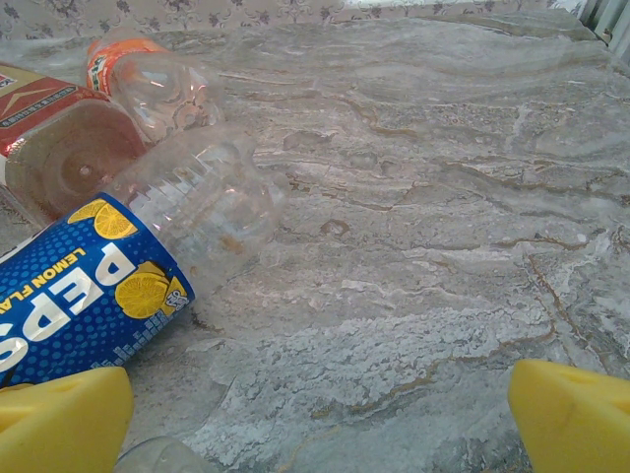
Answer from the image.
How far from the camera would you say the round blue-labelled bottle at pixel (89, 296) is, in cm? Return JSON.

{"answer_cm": 12.3}

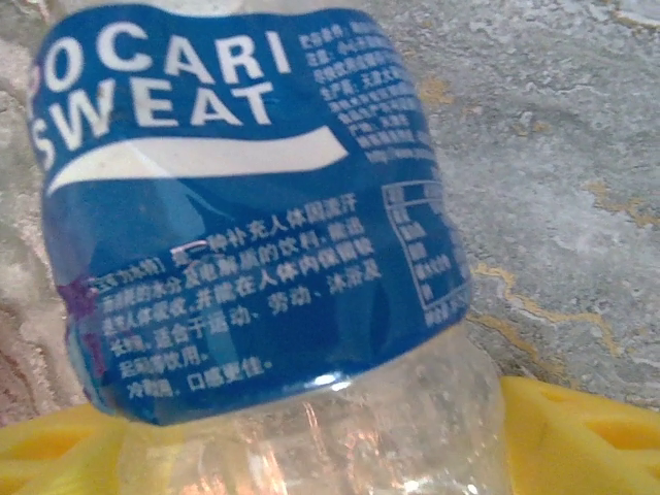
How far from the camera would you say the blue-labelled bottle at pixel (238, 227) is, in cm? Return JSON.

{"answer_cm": 5.8}

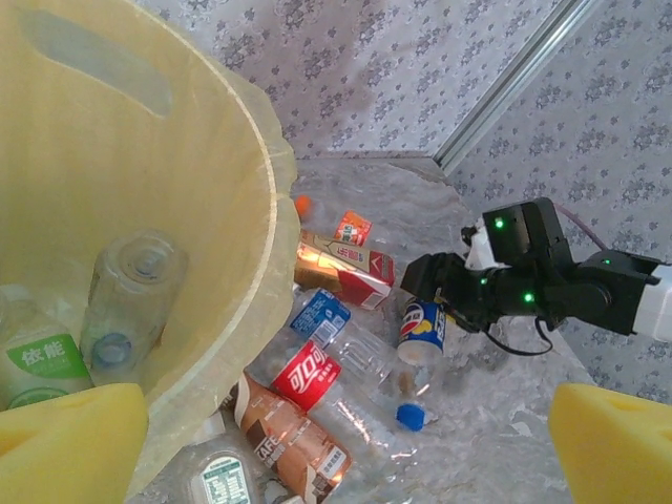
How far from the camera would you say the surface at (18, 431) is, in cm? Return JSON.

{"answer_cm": 7.0}

